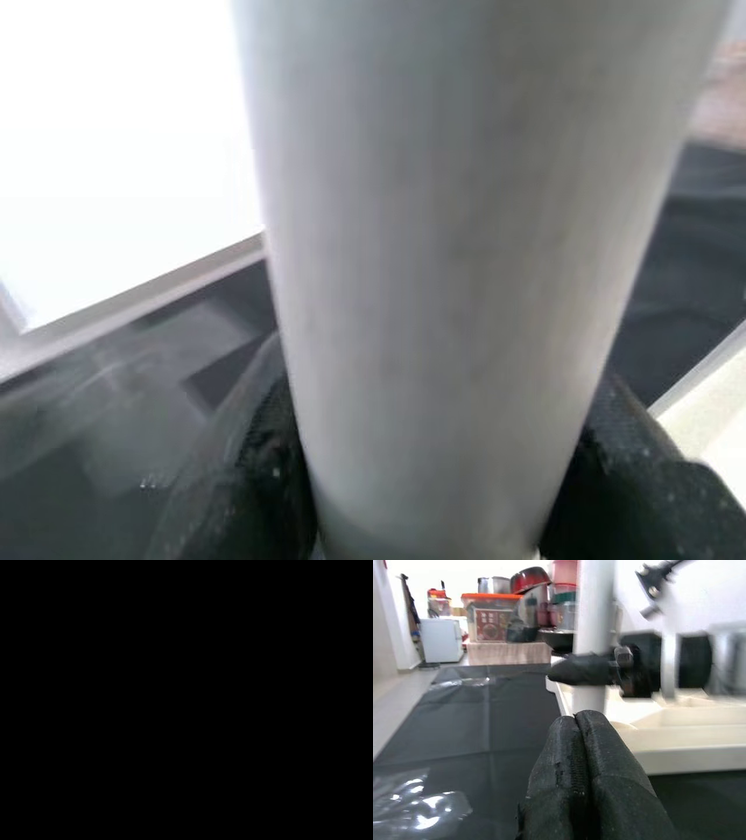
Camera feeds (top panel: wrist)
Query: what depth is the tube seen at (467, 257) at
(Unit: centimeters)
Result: 4.6 centimeters
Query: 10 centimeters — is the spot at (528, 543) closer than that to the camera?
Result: yes
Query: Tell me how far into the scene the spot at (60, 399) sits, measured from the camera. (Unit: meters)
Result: 0.247 meters
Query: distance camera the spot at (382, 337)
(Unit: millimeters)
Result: 52 millimeters
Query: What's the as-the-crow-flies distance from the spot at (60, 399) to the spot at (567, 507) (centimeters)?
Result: 26.8 centimeters
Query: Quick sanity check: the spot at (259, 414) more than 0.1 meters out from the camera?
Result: no
